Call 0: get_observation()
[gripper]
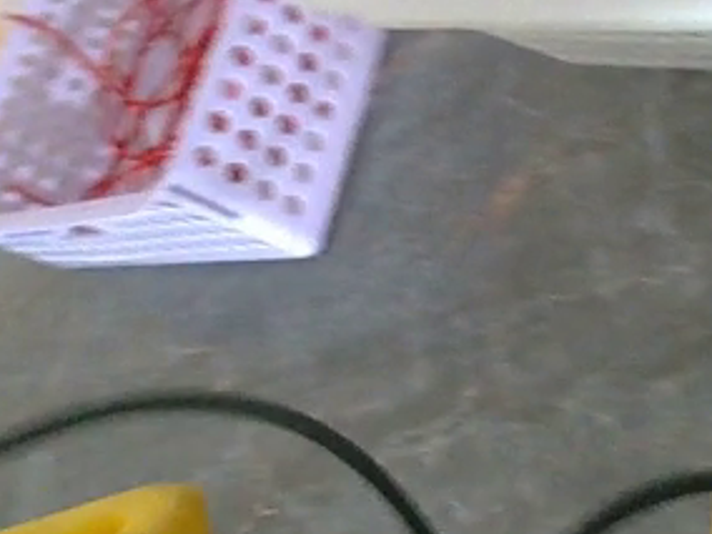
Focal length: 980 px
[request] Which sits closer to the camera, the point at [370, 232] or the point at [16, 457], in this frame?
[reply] The point at [370, 232]
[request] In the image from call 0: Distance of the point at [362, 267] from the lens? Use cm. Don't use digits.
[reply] Thirty-nine centimetres
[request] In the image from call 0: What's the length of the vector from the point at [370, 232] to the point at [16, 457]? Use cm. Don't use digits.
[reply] Twenty-six centimetres
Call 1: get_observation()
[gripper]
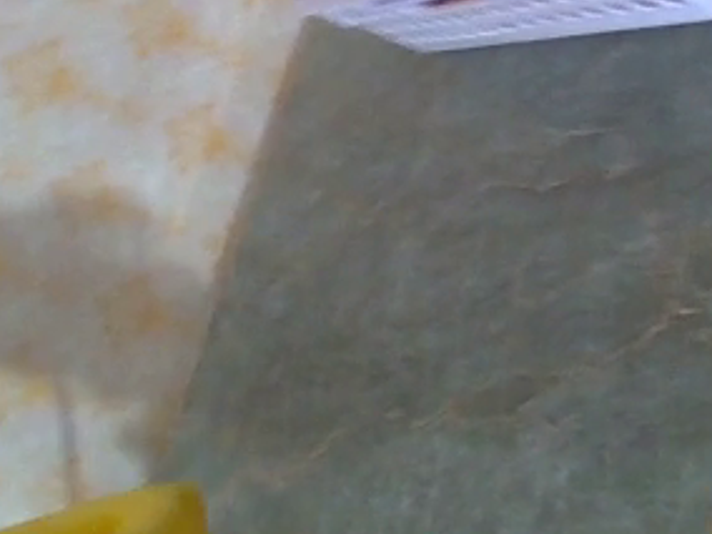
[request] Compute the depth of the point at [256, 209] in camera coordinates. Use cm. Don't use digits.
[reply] Sixty-nine centimetres
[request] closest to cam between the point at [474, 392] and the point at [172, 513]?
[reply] The point at [172, 513]
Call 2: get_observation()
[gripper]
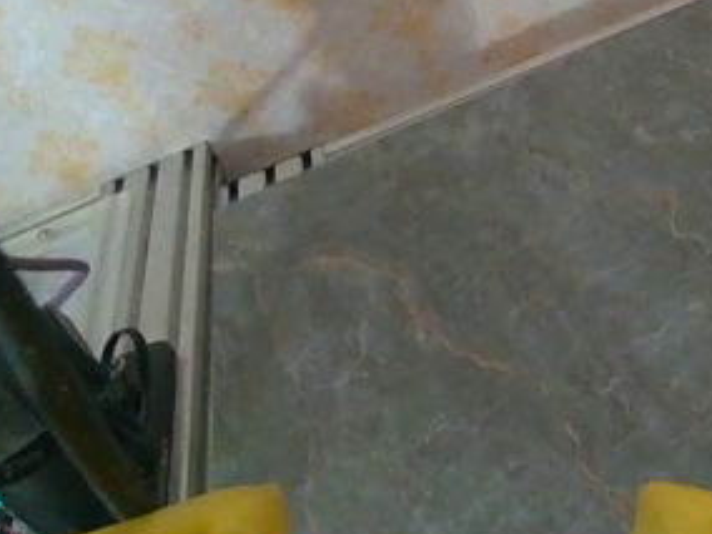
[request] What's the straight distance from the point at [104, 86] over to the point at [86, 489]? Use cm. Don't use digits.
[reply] Thirty-four centimetres
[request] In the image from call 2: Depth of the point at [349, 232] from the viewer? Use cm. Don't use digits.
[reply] Sixty-one centimetres
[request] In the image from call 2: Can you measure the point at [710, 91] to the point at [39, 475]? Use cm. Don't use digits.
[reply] Forty-one centimetres
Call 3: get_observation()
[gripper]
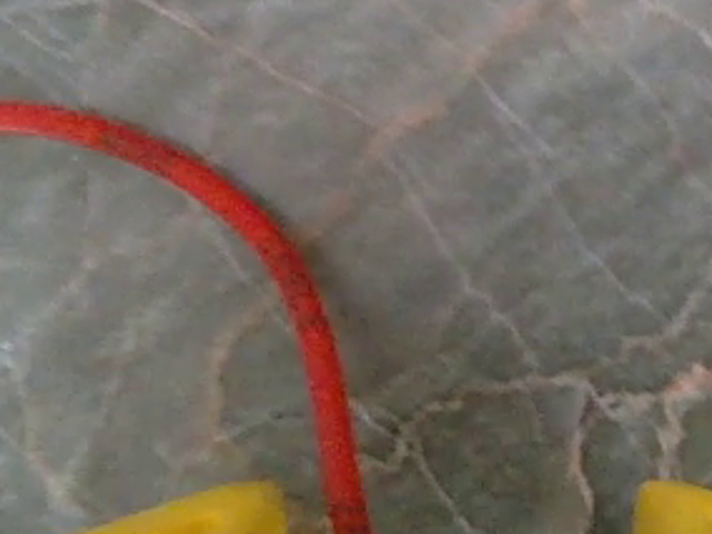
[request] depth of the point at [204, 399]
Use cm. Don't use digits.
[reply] Eleven centimetres
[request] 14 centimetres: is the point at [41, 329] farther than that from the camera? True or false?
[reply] False
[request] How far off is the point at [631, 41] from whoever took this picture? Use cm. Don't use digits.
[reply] Nine centimetres
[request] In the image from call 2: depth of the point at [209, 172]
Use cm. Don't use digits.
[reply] Seventy-four centimetres
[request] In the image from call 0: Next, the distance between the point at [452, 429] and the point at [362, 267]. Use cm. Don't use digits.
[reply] Nine centimetres
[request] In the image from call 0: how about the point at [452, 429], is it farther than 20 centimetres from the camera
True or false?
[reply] True
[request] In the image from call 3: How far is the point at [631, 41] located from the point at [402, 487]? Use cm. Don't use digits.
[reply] Five centimetres
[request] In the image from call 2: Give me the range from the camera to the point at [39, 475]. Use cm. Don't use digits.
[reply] Forty-seven centimetres
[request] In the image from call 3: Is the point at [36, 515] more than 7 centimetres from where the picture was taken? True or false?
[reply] True
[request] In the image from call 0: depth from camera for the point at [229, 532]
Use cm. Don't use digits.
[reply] Thirty-nine centimetres
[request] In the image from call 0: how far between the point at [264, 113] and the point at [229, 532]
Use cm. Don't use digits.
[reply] Sixteen centimetres
